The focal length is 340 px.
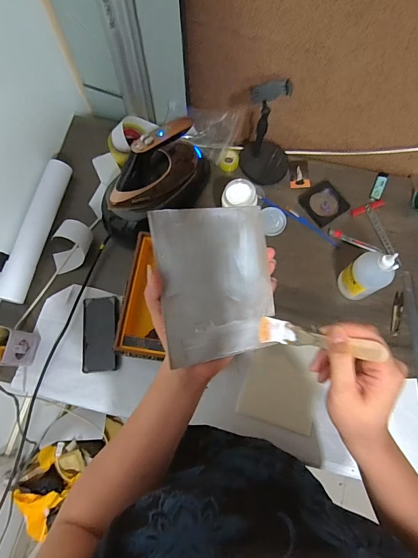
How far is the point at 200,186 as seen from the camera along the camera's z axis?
0.848m

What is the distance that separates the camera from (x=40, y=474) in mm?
1047

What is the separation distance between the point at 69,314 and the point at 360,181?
2.559 ft

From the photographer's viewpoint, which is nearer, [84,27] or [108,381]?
[108,381]

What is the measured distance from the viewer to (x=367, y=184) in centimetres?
85.5

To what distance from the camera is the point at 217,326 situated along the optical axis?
37.2 cm

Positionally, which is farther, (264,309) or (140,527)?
(264,309)

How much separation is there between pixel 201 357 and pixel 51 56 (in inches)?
33.02

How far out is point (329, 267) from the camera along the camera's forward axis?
80.1 centimetres

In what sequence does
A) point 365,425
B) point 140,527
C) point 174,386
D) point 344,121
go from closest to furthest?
point 140,527 < point 365,425 < point 174,386 < point 344,121

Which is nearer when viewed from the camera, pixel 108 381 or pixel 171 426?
pixel 171 426

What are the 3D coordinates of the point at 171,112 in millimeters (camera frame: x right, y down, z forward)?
(-91, -404, 835)

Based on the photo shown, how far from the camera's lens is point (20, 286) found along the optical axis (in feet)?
2.604

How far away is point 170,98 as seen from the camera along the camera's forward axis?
0.825 metres

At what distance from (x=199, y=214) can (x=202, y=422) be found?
1.646 ft

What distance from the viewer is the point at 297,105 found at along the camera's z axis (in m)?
0.792

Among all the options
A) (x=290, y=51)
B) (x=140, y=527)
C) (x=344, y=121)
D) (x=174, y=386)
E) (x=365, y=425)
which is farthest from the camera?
(x=344, y=121)

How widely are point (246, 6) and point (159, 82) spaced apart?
254 millimetres

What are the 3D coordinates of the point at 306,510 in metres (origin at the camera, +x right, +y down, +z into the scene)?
(0.084, 0.200, 0.287)

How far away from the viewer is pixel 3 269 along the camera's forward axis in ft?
2.539

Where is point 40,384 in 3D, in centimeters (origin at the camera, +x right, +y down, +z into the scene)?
(-36.9, 23.1, 74.4)

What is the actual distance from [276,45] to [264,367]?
0.664m

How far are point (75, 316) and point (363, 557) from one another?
2.217ft
